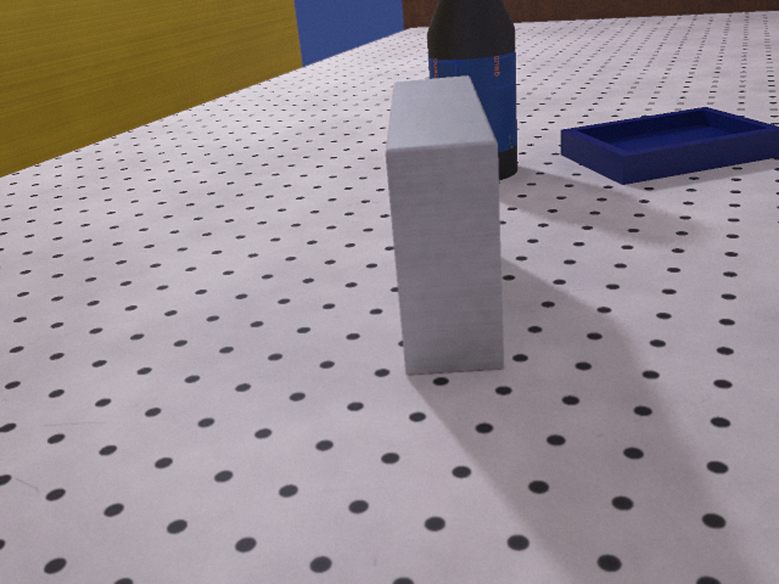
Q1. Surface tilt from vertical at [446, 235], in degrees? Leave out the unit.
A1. 0

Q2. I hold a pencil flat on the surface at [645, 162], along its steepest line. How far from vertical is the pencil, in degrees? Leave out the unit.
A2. 0

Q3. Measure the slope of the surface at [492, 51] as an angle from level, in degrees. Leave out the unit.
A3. 89

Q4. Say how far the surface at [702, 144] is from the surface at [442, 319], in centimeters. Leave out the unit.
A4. 22

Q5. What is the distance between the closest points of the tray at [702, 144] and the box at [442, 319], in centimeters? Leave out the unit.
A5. 10

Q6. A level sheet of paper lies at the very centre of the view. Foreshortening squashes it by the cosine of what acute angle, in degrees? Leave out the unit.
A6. 65

